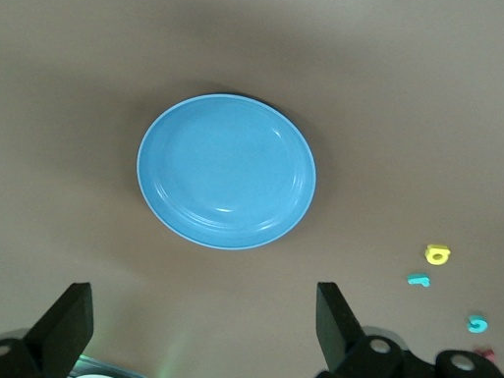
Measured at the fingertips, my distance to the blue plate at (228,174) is 0.281 meters.
